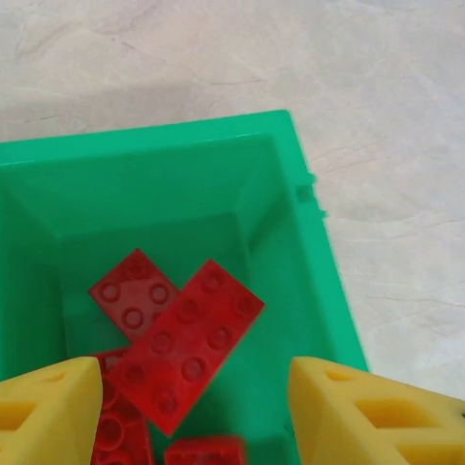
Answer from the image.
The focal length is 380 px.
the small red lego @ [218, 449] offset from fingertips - 1.0 cm to the right / 7.0 cm down / 2.9 cm forward
